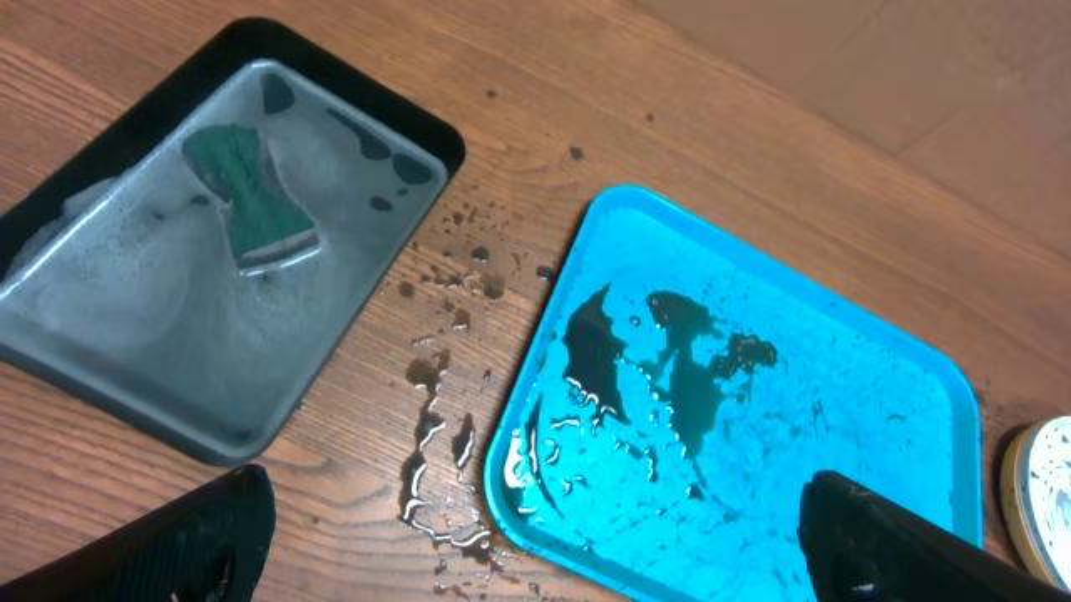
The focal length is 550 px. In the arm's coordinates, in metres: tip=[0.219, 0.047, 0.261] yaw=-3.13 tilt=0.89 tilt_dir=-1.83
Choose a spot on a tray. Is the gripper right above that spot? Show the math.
Tray: pixel (184, 293)
Spot straight below the gripper: (392, 514)
Error right in the picture ≈ -0.141 m
Error up in the picture ≈ 0.125 m
Picture right, in the arm's axes = (cos(yaw), sin(yaw)) = (cos(-3.13), sin(-3.13)) = (-1.000, -0.012)
Picture up, in the arm's axes = (-sin(yaw), cos(yaw)) = (0.012, -1.000)
Move = error right × picture right + error up × picture up = -0.141 × (-1.000, -0.012) + 0.125 × (0.012, -1.000) = (0.142, -0.123) m
Target = tip + move = (0.219, 0.047) + (0.142, -0.123) = (0.361, -0.076) m
Length of the move = √(0.142² + (-0.123)²) = 0.188 m
Lined up (within 0.02 m)? 0.188 ≥ 0.02, so no
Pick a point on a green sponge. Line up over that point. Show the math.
Green sponge: pixel (273, 236)
Spot straight below the gripper: (392, 514)
Error right in the picture ≈ -0.094 m
Error up in the picture ≈ 0.161 m
Picture right, in the arm's axes = (cos(yaw), sin(yaw)) = (cos(-3.13), sin(-3.13)) = (-1.000, -0.012)
Picture up, in the arm's axes = (-sin(yaw), cos(yaw)) = (0.012, -1.000)
Move = error right × picture right + error up × picture up = -0.094 × (-1.000, -0.012) + 0.161 × (0.012, -1.000) = (0.096, -0.160) m
Target = tip + move = (0.219, 0.047) + (0.096, -0.160) = (0.315, -0.113) m
Length of the move = √(0.096² + (-0.160)²) = 0.187 m
Lined up already (within 0.02 m)? 0.187 ≥ 0.02, so no
